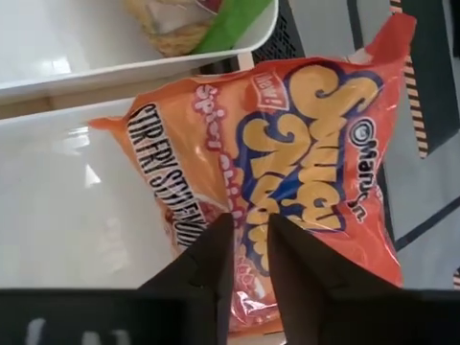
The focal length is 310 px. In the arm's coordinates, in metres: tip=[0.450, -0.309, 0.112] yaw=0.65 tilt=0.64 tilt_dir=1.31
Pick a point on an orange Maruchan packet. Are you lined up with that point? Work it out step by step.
Orange Maruchan packet: pixel (255, 143)
Going straight down, the gripper lands at: (155, 207)
Error right in the image ~ 0.004 m
Error up in the image ~ 0.031 m
Image right, in the arm's axes = (cos(yaw), sin(yaw)) = (cos(0.65), sin(0.65)) = (0.796, 0.605)
Image up, in the arm's axes = (-sin(yaw), cos(yaw)) = (-0.605, 0.796)
Move = error right * image right + error up * image up = 0.004 * (0.796, 0.605) + 0.031 * (-0.605, 0.796) = (-0.016, 0.027) m
New position = tip + move = (0.450, -0.309) + (-0.016, 0.027) = (0.434, -0.282) m
Length of the move = sqrt((-0.016)**2 + 0.027**2) = 0.031 m
Lined up (within 0.02 m)? 0.031 >= 0.02, so no
